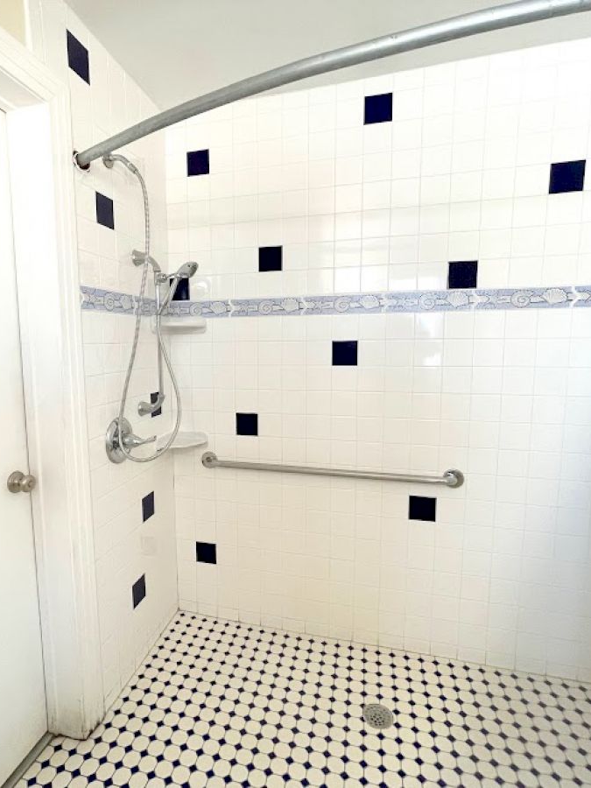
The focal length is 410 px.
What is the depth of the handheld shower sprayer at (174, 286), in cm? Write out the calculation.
Opposite edges: (197, 263), (158, 312)
Actual size: about 24.2 cm
Apparent size = sqrt((197 - 158)^2 + (312 - 263)^2) = 63 px
Depth = focal length * actual size / apparent size = 410 * 24.2 / 63 = 157.5 cm
